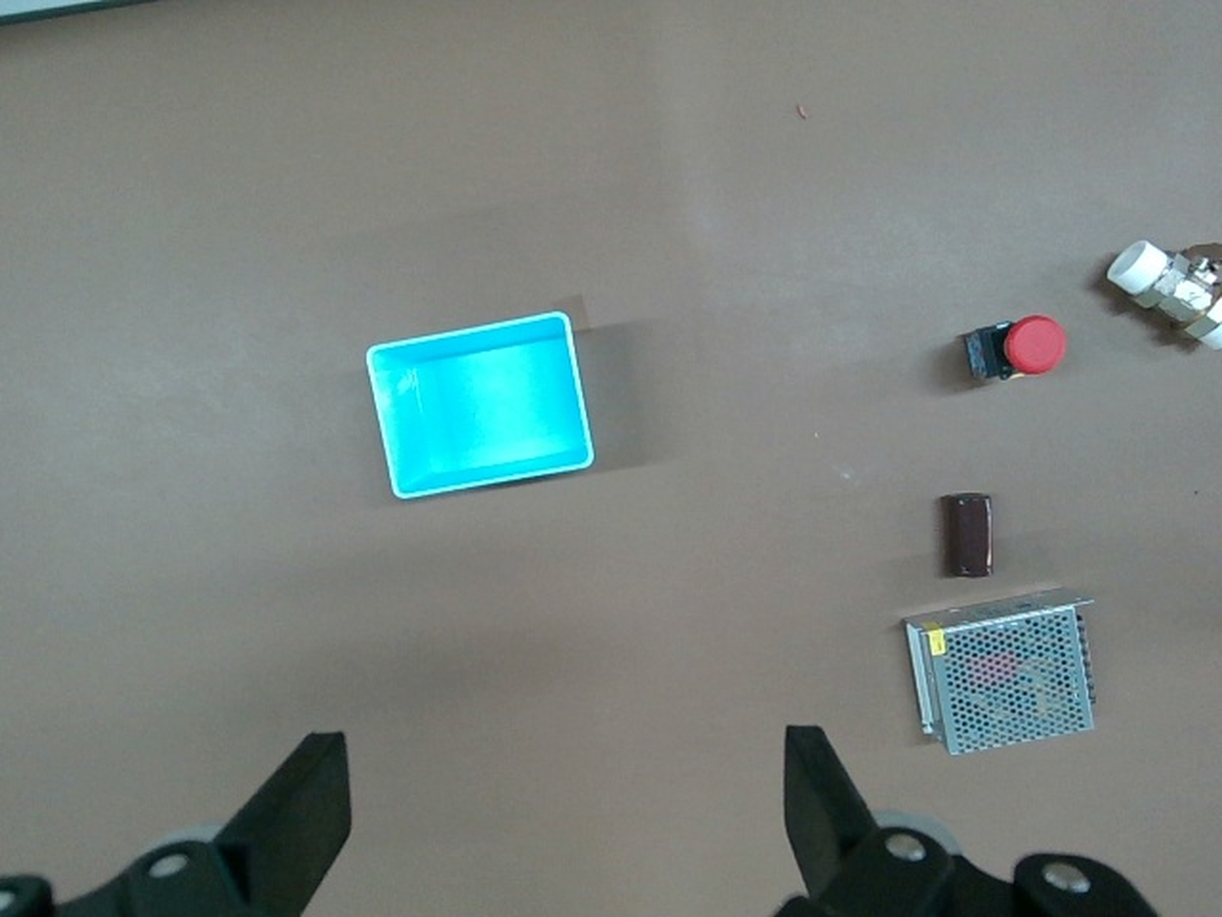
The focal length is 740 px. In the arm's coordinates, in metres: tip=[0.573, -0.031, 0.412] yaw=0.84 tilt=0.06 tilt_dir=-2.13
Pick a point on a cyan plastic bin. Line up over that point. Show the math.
Cyan plastic bin: at (482, 405)
Where the gripper would land: (633, 493)
Offset right in the image: about -0.117 m
Offset up in the image: about 0.071 m
Image right, in the arm's axes = (cos(yaw), sin(yaw)) = (cos(0.84), sin(0.84)) = (0.667, 0.745)
Image up, in the arm's axes = (-sin(yaw), cos(yaw)) = (-0.745, 0.667)
Move = offset right * image right + offset up * image up = -0.117 * (0.667, 0.745) + 0.071 * (-0.745, 0.667) = (-0.131, -0.040) m
New position = tip + move = (0.573, -0.031) + (-0.131, -0.040) = (0.442, -0.071) m
Length of the move = sqrt((-0.131)^2 + (-0.040)^2) = 0.137 m
Already lined up (within 0.02 m)? 0.137 >= 0.02, so no
